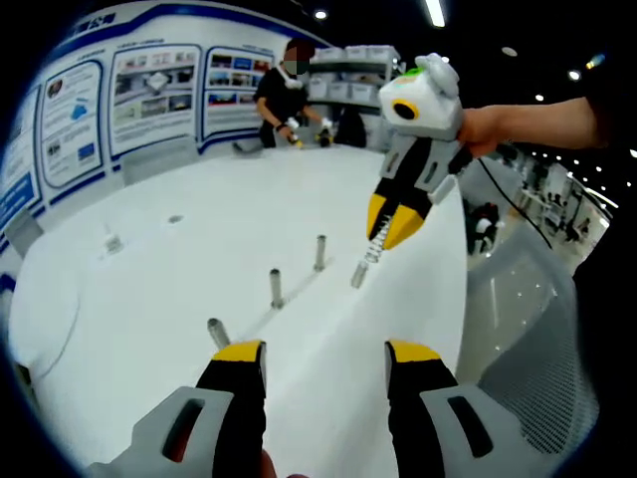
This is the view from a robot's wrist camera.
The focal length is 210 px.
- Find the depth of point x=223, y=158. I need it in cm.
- Approximately 97.3 centimetres
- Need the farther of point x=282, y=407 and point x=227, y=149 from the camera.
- Point x=227, y=149
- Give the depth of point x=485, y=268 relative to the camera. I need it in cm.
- Approximately 31.4 centimetres
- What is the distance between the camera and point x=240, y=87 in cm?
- Approximately 178.4 centimetres
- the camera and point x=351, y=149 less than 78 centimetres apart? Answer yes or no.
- No
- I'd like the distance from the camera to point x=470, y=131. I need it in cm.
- Approximately 16.0 centimetres
